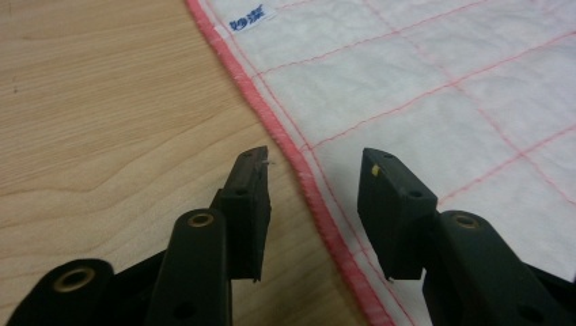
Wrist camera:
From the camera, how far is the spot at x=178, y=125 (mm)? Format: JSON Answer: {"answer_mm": 133}
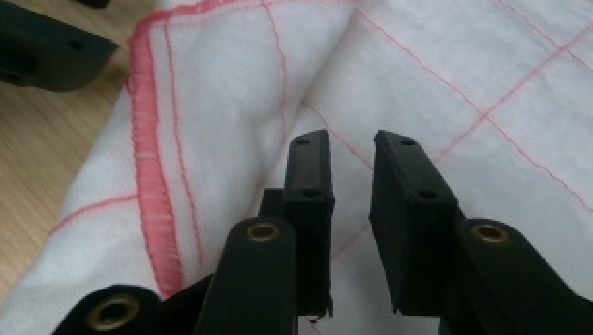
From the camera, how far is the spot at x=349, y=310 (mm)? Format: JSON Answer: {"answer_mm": 119}
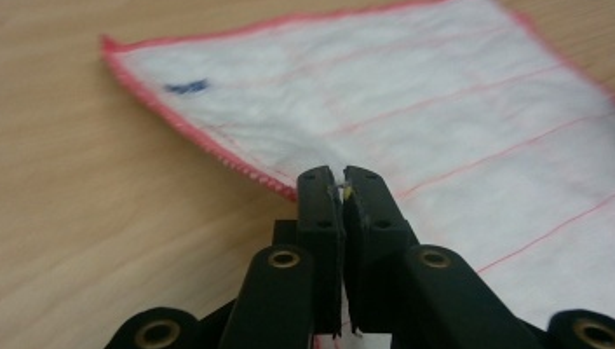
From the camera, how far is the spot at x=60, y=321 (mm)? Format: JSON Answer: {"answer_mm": 119}
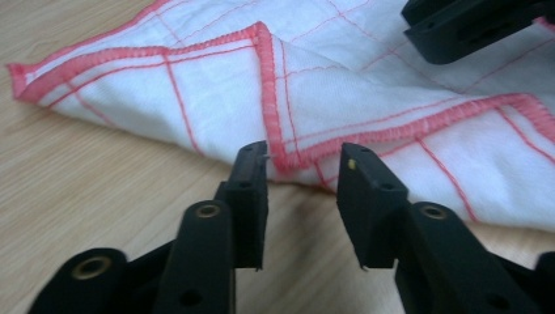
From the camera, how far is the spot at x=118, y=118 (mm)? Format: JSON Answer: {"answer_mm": 143}
